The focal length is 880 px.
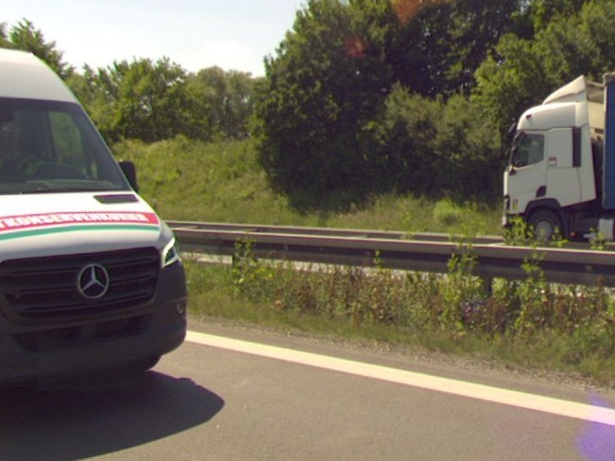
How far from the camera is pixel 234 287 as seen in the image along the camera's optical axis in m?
10.9

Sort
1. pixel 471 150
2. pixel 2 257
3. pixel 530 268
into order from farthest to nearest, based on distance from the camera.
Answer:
1. pixel 471 150
2. pixel 2 257
3. pixel 530 268

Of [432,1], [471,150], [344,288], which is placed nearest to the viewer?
[344,288]

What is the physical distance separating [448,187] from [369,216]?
3618mm

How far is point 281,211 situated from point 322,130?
587 cm

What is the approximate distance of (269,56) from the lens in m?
46.7

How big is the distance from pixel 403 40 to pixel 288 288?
40.3 metres

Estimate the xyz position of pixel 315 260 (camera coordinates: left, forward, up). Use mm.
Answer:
(-115, 9945, -325)

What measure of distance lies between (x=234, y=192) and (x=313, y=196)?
622 centimetres

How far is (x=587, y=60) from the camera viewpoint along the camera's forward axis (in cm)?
3093

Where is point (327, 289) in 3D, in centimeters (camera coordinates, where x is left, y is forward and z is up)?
(-26, 1008, -64)

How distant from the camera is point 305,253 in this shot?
394 inches

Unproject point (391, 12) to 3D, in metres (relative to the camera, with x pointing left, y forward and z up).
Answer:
(-4.51, 46.03, 11.31)

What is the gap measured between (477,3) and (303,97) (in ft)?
34.6

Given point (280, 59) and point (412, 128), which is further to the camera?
point (280, 59)

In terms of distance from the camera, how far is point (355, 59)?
4321cm

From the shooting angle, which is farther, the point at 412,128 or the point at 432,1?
the point at 432,1

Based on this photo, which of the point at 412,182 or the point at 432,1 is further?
the point at 432,1

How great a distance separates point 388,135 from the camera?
3969 centimetres

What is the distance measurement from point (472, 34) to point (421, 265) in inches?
1456

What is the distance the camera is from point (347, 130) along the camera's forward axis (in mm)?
41574

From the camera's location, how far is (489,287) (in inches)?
367

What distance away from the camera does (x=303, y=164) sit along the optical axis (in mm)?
43313
